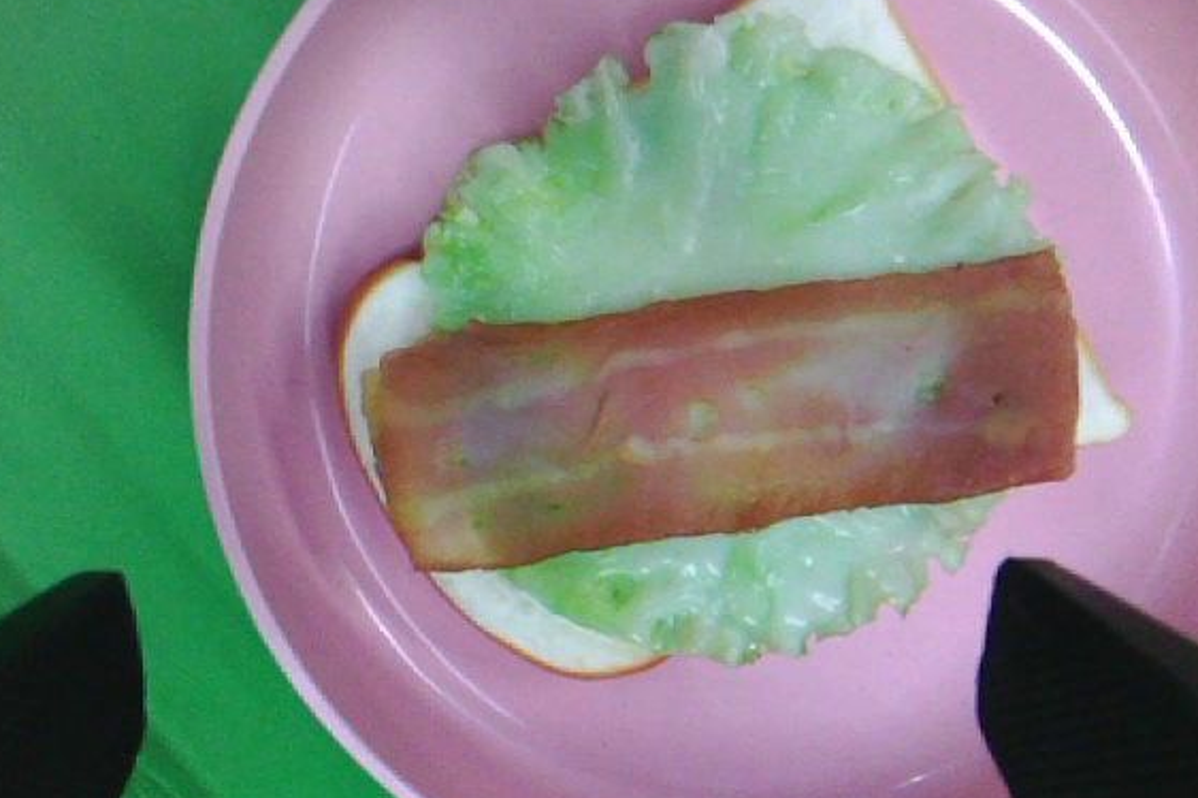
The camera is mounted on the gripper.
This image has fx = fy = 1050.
How much jaw opening does the bacon strip require? [centimeters] Just the number. Answer: 4
what depth is the bacon strip at
[centimeters] Just the number. Answer: 18
The bacon strip — how long is it? [centimeters] Just the number. Answer: 12
